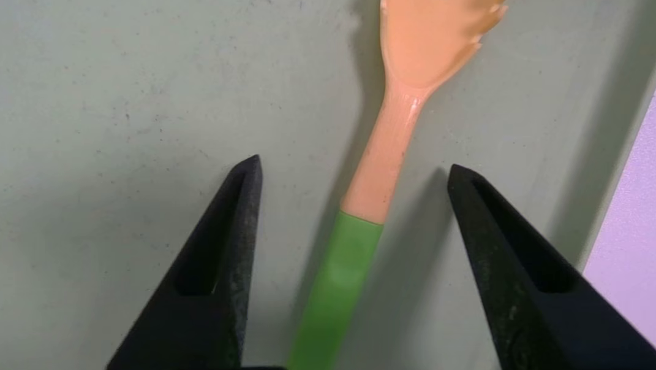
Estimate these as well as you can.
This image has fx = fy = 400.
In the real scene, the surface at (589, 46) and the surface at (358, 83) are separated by 7.6 cm, point to point.
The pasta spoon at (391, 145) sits 11.5 cm from the camera.
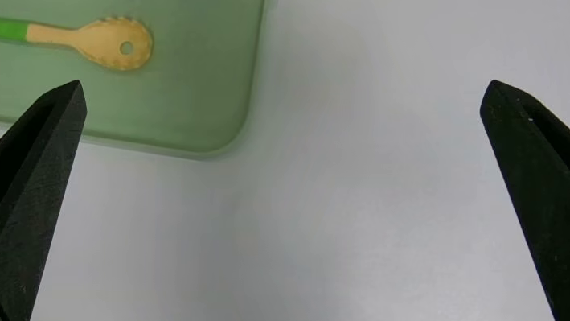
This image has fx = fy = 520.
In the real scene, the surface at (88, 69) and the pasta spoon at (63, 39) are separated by 2.7 cm, point to point.
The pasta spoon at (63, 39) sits 36.3 cm from the camera.
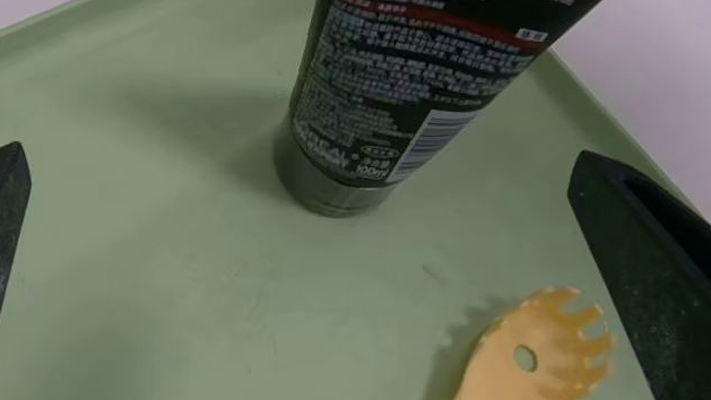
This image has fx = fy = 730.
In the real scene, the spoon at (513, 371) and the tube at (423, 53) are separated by 11.7 cm, point to point.
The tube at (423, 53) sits 20.4 cm from the camera.
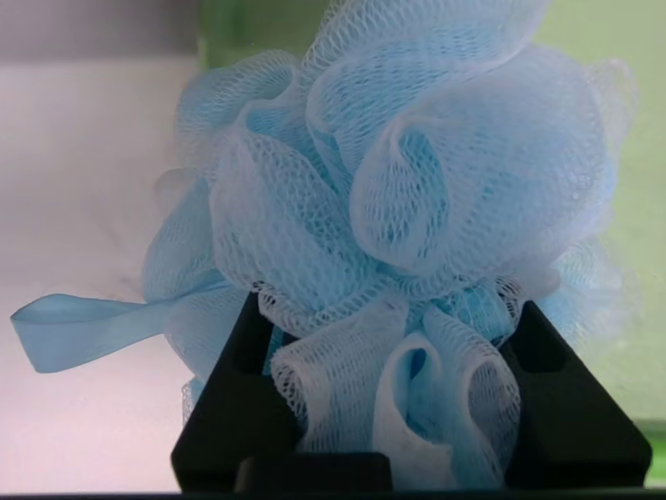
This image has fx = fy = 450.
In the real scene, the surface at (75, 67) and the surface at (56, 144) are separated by 3.1 cm, point to point.
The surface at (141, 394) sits 19.6 cm from the camera.
